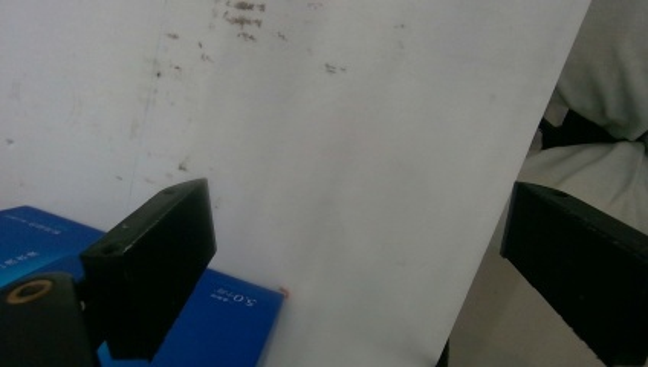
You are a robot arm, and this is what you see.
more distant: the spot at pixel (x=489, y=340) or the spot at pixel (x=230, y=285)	The spot at pixel (x=489, y=340).
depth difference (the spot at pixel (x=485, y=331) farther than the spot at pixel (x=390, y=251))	39 centimeters.
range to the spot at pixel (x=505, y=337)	66 centimeters.
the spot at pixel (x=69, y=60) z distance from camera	27 centimeters.
